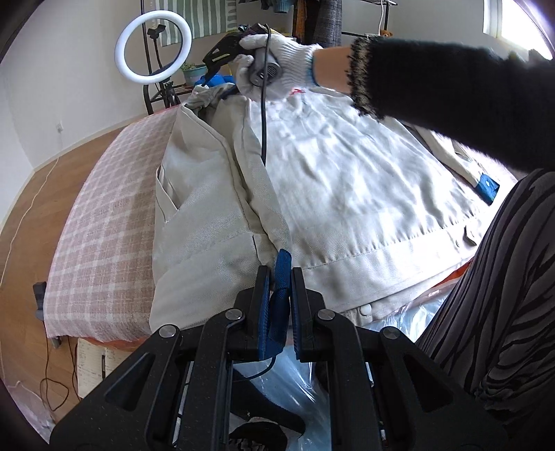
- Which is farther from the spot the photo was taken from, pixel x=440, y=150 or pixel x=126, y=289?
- Pixel x=440, y=150
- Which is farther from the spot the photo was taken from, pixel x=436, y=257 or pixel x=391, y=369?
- Pixel x=436, y=257
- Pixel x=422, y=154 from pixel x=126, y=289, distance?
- 47.6 cm
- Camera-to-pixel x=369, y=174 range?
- 26.8 cm
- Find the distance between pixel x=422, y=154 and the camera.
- 30.0 cm
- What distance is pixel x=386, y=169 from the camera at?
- 27.5 cm
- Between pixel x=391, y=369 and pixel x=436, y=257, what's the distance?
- 19.6 cm
